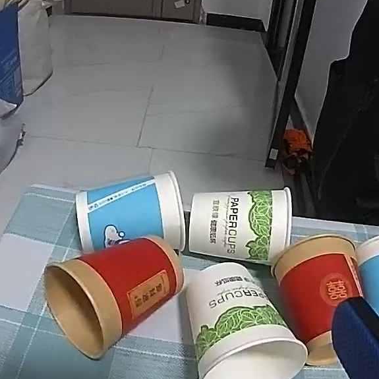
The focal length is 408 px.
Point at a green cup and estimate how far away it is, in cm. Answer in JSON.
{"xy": [240, 223], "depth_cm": 31.7}
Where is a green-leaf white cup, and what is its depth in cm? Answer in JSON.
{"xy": [240, 336], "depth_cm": 22.1}
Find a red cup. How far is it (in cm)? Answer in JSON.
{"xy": [115, 295], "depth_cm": 24.5}
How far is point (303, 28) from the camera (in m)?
0.891
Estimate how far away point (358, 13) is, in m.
0.855
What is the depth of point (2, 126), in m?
1.102
